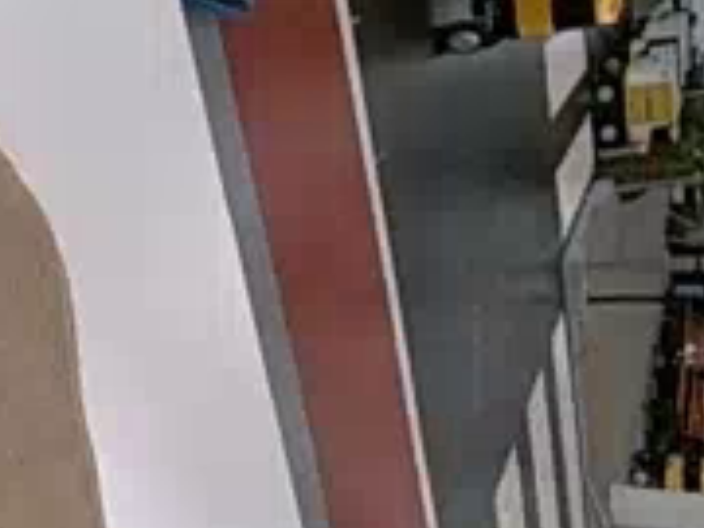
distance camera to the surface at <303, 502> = 262.7 cm.
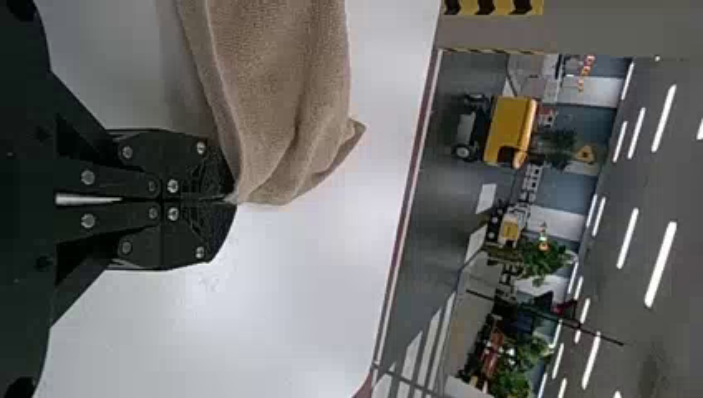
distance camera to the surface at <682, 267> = 454.5 cm.
